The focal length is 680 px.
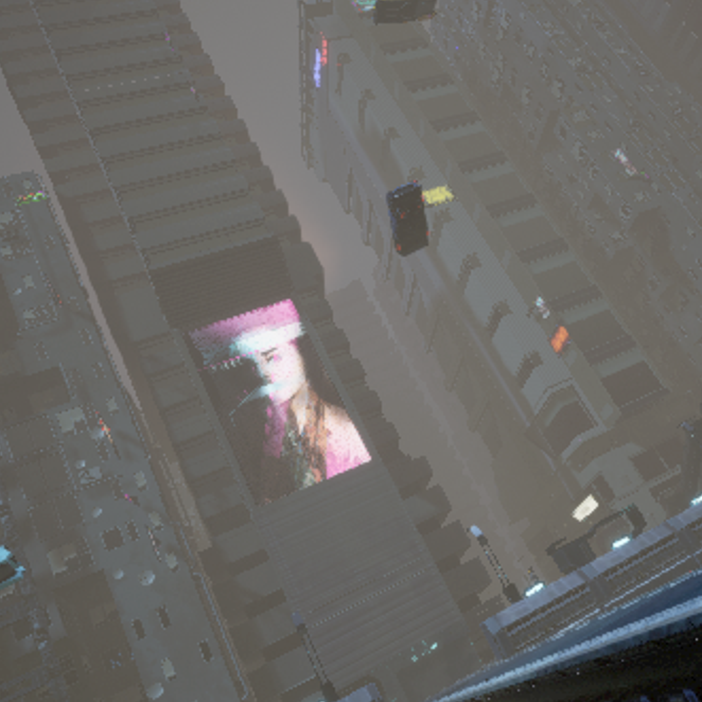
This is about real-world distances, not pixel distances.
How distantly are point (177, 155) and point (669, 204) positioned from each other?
151 ft

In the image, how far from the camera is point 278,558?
42.9m

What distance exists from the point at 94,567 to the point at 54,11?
4573 centimetres

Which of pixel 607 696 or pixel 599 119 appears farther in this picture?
pixel 599 119

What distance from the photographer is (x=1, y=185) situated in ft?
194

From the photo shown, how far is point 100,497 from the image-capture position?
46.2 meters

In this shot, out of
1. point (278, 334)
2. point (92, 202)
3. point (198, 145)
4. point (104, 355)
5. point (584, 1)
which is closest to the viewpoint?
point (104, 355)

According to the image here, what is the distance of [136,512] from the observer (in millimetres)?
45719

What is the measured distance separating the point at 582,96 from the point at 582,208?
11761mm

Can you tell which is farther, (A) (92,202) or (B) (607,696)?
(A) (92,202)

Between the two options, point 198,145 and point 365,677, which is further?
point 198,145

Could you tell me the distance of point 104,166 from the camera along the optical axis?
55791 millimetres

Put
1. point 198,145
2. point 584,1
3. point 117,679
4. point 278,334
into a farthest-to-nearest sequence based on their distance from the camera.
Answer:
1. point 584,1
2. point 278,334
3. point 198,145
4. point 117,679

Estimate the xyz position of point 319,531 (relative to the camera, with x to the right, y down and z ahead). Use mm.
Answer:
(-1828, 11779, 43856)

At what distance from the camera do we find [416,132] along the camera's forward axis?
7501cm

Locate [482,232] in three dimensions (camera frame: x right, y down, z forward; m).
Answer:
(13.58, -11.74, 68.24)

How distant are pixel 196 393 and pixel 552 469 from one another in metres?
34.1

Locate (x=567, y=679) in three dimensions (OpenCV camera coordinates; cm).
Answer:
(381, 579, 1102)

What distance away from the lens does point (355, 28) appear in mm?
81293

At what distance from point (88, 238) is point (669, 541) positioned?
48765 mm

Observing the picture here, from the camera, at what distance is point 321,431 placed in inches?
2685

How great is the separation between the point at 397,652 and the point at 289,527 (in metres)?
10.5

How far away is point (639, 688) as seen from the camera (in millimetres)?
10058
